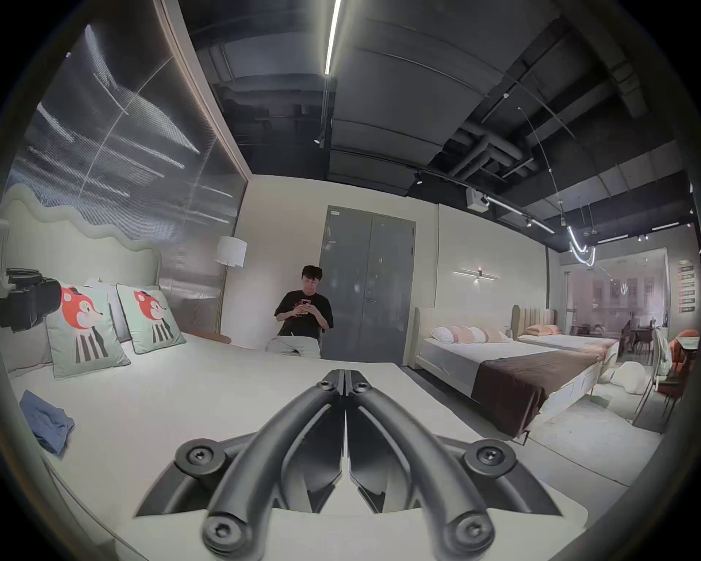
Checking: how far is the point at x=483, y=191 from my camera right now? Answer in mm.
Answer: Maybe 2556 mm.
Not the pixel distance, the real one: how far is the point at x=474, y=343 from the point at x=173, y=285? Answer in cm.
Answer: That's roughly 370.1 cm.
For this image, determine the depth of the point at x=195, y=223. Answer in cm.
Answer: Roughly 180.9 cm from the viewpoint.
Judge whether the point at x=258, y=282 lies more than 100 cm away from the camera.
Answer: Yes.
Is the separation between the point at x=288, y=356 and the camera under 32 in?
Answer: No.
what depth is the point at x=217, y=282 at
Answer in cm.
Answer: Somewhere near 249.2 cm.
